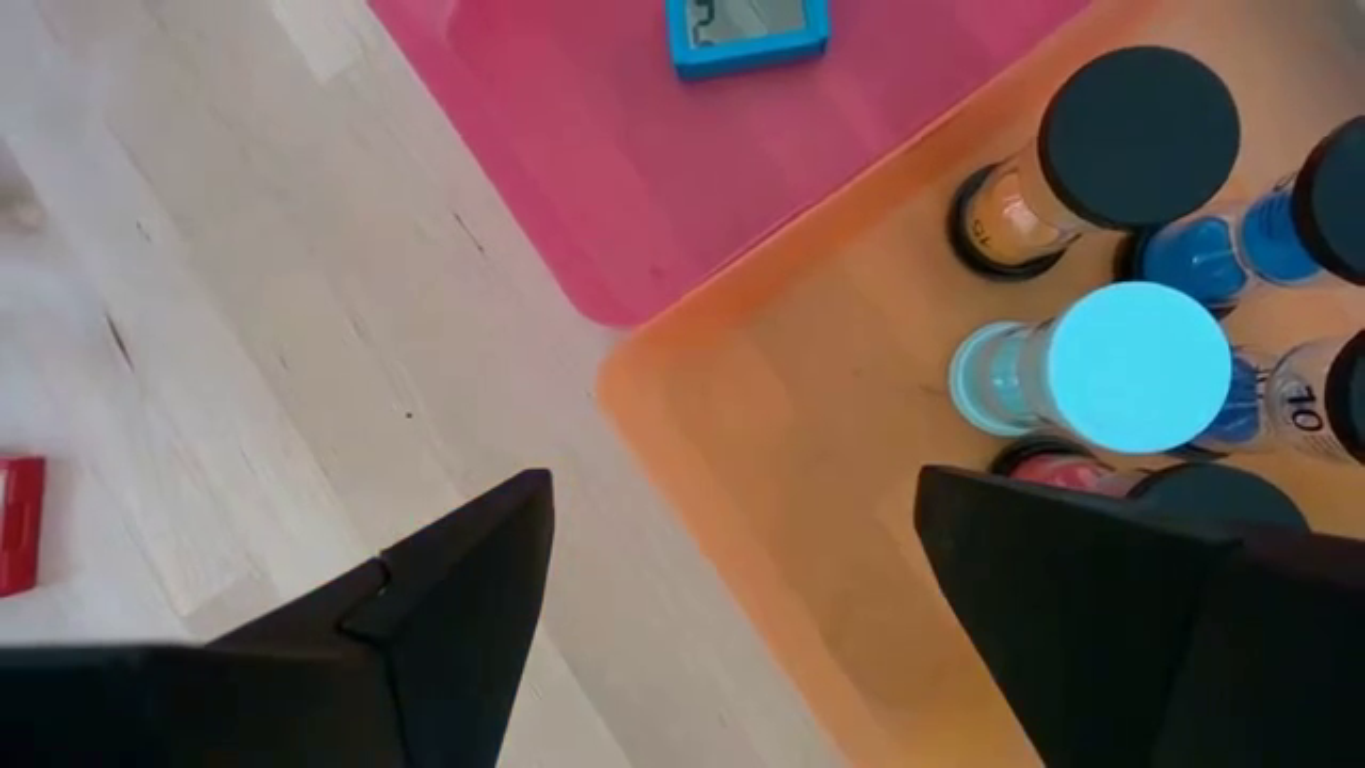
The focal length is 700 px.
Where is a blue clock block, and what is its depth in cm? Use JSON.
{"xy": [732, 35], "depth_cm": 27.4}
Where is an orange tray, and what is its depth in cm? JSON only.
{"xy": [775, 393], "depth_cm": 28.3}
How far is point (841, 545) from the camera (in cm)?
28.0
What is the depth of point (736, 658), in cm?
28.4
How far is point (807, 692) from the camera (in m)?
0.280
